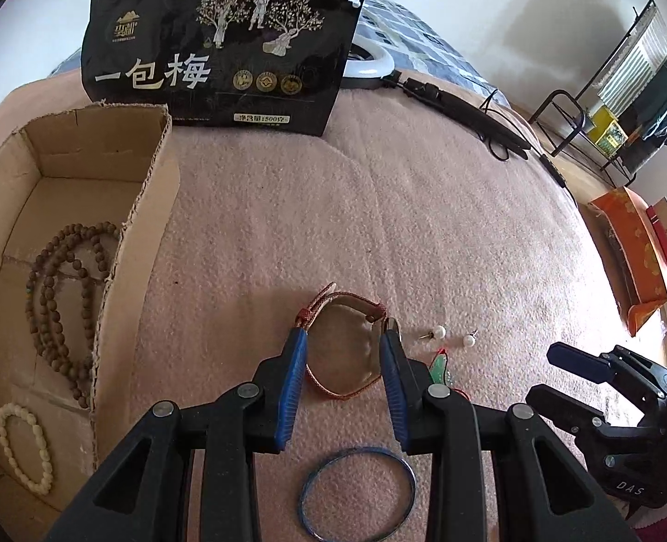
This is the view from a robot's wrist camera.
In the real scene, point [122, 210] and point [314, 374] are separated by 6.5 in, point to point.
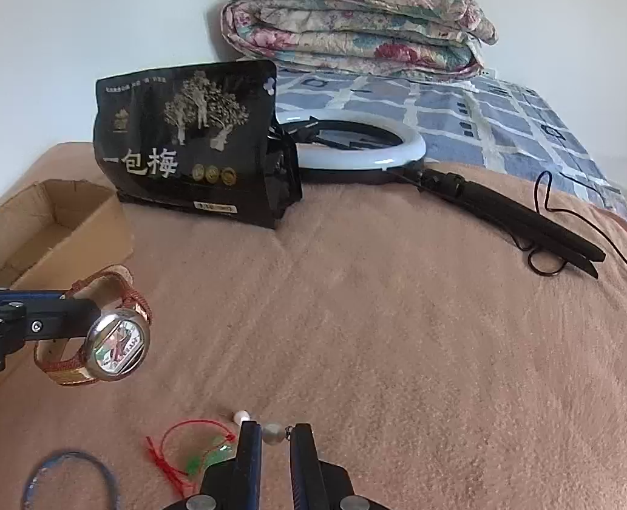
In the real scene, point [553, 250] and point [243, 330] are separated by 11.8 in, point to point.
